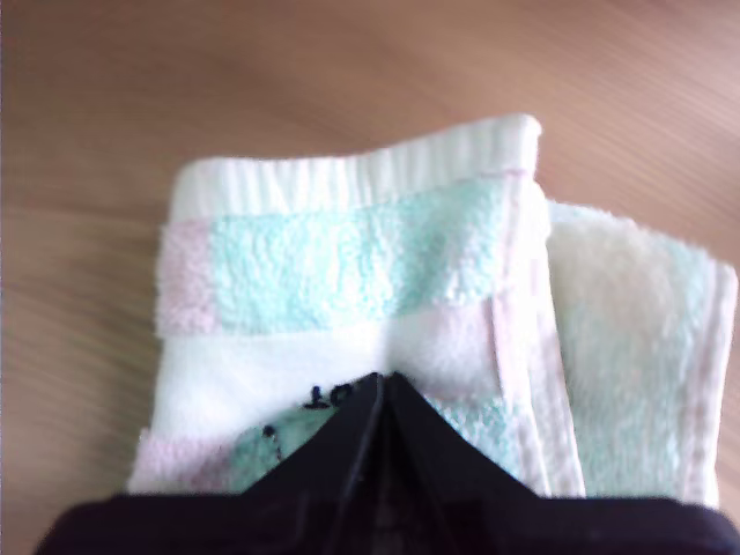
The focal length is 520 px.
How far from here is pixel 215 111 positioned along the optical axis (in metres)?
0.150

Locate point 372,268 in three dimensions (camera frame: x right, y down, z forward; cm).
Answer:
(-0.1, -0.3, 13.4)

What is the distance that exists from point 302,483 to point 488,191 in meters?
0.084

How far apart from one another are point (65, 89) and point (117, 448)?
0.338 feet

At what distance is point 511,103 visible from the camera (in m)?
0.148

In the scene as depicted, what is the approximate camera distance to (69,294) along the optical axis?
0.470 feet

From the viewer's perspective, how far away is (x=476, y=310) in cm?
12.5

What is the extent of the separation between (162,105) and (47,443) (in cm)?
9.7

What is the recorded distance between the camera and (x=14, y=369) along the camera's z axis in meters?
0.140

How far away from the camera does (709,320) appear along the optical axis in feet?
0.380

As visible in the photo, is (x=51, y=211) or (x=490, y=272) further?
(x=51, y=211)

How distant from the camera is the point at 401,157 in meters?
0.142

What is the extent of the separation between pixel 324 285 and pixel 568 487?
0.243 feet

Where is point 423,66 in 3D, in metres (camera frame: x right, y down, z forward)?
(0.013, -0.061, 0.151)

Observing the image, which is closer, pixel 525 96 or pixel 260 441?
pixel 260 441

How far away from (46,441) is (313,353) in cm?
7.5

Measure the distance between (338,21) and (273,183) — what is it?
54mm

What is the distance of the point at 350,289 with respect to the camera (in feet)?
0.435

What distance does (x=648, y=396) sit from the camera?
119 mm

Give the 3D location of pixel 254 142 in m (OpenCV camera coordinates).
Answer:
(-0.035, -0.039, 0.149)

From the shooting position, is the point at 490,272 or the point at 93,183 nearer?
the point at 490,272
